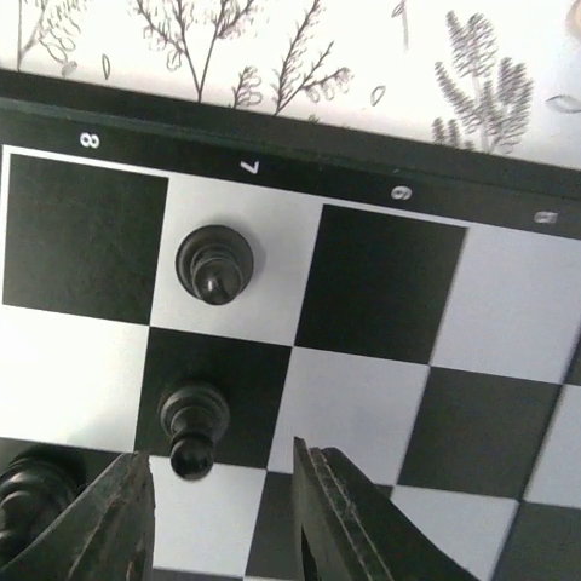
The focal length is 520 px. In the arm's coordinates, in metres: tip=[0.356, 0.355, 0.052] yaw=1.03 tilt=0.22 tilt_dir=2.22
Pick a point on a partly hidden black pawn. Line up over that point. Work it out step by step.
Partly hidden black pawn: pixel (194, 408)
Going straight down, the gripper lands at: (228, 432)
Error right in the picture ≈ -0.008 m
Error up in the picture ≈ 0.007 m
Picture right, in the arm's axes = (cos(yaw), sin(yaw)) = (cos(1.03), sin(1.03)) = (0.515, 0.857)
Picture up, in the arm's axes = (-sin(yaw), cos(yaw)) = (-0.857, 0.515)
Move = error right * picture right + error up * picture up = -0.008 * (0.515, 0.857) + 0.007 * (-0.857, 0.515) = (-0.010, -0.003) m
New position = tip + move = (0.356, 0.355) + (-0.010, -0.003) = (0.346, 0.352) m
Distance to move = sqrt((-0.010)^2 + (-0.003)^2) = 0.010 m
Lined up before moving (within 0.02 m)? 0.010 < 0.02, so yes
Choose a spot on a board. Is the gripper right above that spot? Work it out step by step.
Board: pixel (476, 327)
Going straight down, the gripper lands at: (228, 432)
Error right in the picture ≈ 0.055 m
Error up in the picture ≈ 0.020 m
Picture right, in the arm's axes = (cos(yaw), sin(yaw)) = (cos(1.03), sin(1.03)) = (0.515, 0.857)
Picture up, in the arm's axes = (-sin(yaw), cos(yaw)) = (-0.857, 0.515)
Move = error right * picture right + error up * picture up = 0.055 * (0.515, 0.857) + 0.020 * (-0.857, 0.515) = (0.011, 0.057) m
New position = tip + move = (0.356, 0.355) + (0.011, 0.057) = (0.367, 0.412) m
Distance to move = sqrt(0.011^2 + 0.057^2) = 0.058 m
Lined up (within 0.02 m)? 0.058 >= 0.02, so no
